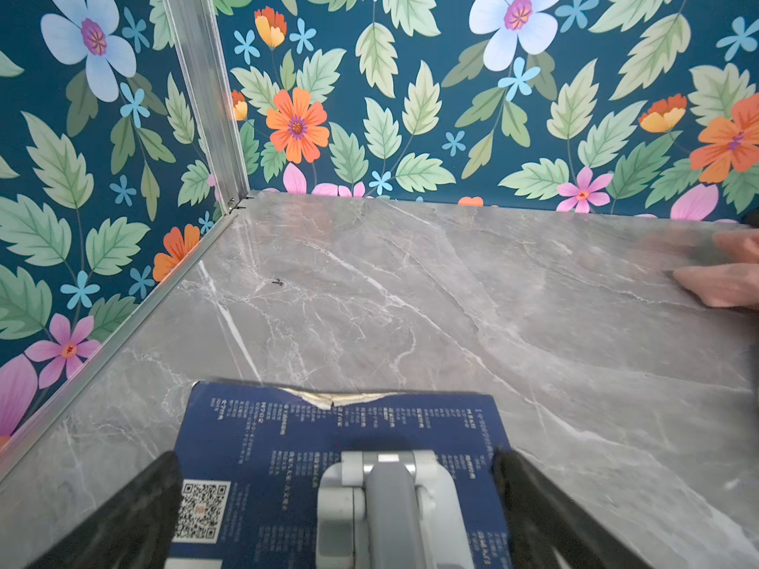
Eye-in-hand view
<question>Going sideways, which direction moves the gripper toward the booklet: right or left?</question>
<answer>left</answer>
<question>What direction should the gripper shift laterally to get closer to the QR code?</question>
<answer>left</answer>
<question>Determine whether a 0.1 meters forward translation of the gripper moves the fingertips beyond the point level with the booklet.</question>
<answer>Yep</answer>
